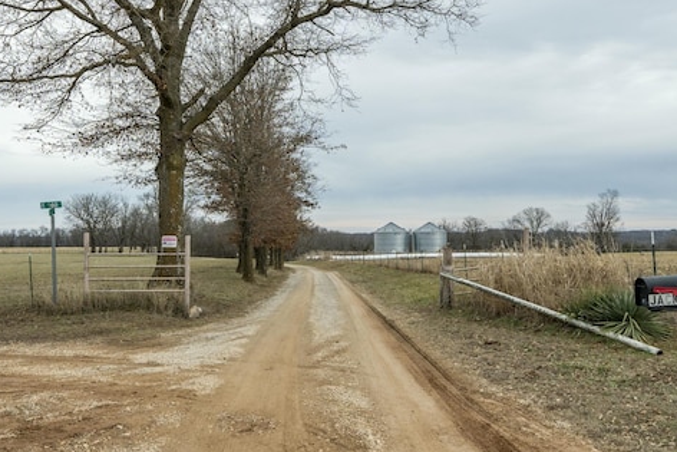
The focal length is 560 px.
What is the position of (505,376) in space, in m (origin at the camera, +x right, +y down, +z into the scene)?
(2.06, 1.86, 7.06)

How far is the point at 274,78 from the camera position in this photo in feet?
85.4

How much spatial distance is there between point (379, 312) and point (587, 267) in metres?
5.53

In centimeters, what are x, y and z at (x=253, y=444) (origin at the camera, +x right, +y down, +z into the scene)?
(-67, 171, 447)

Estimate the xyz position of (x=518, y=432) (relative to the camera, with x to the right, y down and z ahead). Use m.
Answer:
(1.54, 1.76, 4.90)

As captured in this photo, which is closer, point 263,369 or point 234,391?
point 234,391

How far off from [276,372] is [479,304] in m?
6.60

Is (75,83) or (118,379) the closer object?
(118,379)

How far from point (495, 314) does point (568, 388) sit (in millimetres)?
5441

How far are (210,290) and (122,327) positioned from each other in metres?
8.68

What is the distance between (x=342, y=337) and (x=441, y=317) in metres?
3.39

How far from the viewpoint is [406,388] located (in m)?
6.47

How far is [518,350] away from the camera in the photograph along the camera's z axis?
28.2ft

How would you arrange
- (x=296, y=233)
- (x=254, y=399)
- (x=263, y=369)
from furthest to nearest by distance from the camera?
(x=296, y=233)
(x=263, y=369)
(x=254, y=399)

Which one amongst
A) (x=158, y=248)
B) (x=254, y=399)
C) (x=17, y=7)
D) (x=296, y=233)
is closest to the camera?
(x=254, y=399)

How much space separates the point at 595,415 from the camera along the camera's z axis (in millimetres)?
5316

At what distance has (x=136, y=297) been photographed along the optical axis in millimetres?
12906

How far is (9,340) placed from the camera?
9649 mm

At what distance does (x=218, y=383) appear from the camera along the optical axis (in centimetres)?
638

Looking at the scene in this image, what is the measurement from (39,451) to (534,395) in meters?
4.73

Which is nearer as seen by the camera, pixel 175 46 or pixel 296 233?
pixel 175 46

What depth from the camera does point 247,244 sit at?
28.5 m

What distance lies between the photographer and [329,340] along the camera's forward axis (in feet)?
32.2
